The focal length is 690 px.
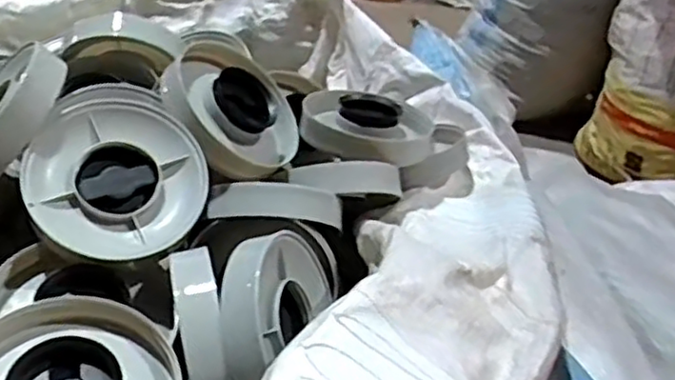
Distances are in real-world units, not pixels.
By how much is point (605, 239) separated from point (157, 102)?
2.263 ft

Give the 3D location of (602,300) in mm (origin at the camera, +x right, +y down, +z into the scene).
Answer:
(344, 143, 908)

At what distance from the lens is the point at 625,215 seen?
1.075 meters

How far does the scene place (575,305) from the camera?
882mm

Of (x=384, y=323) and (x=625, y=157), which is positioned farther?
(x=625, y=157)

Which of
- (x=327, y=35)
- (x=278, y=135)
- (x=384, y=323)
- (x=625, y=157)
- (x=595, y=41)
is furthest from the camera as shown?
(x=595, y=41)

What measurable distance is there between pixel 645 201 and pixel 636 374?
39.3cm

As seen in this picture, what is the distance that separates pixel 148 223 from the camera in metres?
0.610

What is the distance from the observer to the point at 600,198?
3.758ft

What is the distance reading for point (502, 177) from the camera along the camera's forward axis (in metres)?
0.918

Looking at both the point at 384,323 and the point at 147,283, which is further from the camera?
the point at 147,283

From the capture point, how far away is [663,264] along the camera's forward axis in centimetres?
100.5

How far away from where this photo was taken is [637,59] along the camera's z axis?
1999 mm

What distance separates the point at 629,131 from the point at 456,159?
1.386 metres

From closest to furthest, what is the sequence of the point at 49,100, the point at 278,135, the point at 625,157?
the point at 49,100 < the point at 278,135 < the point at 625,157

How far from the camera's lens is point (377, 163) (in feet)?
2.498

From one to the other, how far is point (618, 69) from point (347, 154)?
5.210 ft

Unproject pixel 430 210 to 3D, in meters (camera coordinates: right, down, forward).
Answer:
(0.110, 0.024, 0.820)

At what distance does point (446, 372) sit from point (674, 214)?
80.2cm

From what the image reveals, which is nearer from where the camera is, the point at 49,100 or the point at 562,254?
the point at 49,100

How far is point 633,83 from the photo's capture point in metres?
2.012

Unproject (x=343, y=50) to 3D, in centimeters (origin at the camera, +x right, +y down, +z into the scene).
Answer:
(1.1, -27.7, 136.5)

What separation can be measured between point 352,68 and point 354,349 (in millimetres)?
866
